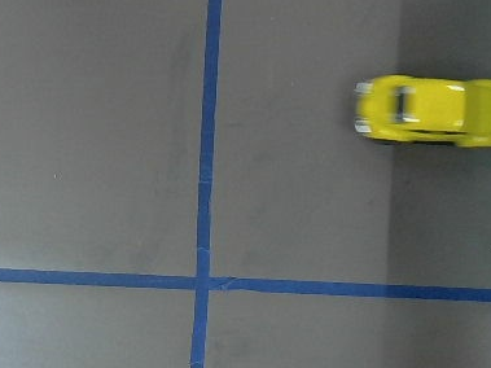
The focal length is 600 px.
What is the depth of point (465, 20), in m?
0.445
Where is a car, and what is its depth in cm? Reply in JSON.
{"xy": [402, 108], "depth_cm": 42.3}
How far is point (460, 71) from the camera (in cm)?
44.9
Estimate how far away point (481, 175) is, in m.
0.454
